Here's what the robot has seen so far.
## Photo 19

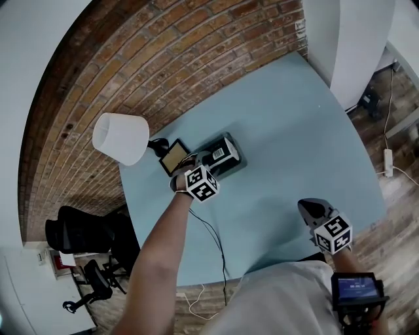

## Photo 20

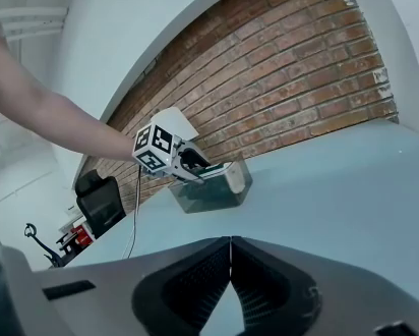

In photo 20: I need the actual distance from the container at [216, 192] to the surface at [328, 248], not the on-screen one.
about 0.262 metres

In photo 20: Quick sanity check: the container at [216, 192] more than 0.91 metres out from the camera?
no

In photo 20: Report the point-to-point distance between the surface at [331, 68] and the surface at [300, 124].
about 0.235 metres

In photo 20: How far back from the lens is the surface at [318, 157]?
about 0.364 metres

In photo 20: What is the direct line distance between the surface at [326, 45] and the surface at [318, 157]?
about 0.402 metres

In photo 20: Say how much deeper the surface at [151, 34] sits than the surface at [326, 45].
about 0.193 metres

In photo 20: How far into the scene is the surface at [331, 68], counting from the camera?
about 0.373 metres

